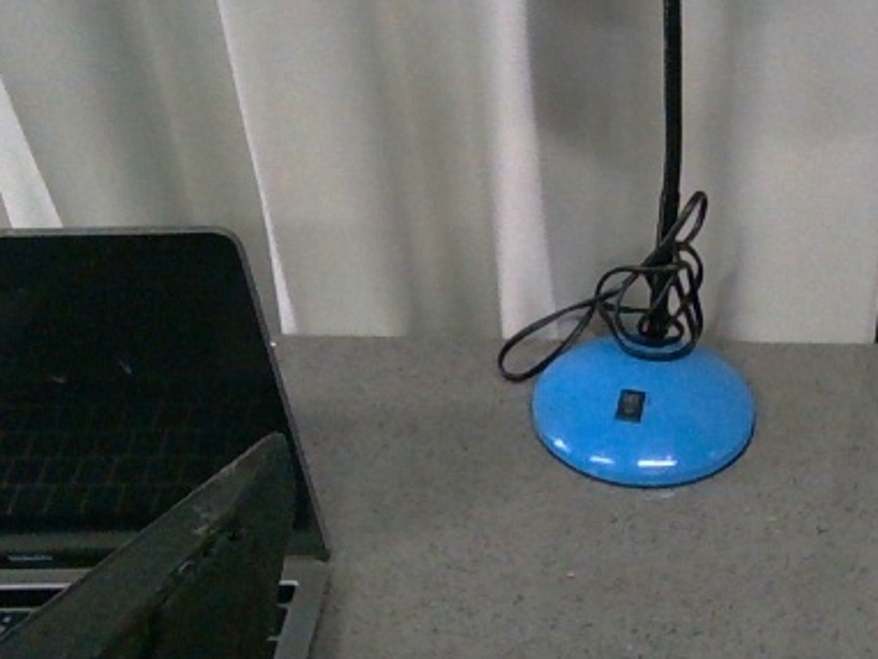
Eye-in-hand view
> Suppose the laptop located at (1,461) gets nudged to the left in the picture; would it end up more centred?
no
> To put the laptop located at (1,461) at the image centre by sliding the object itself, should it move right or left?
right
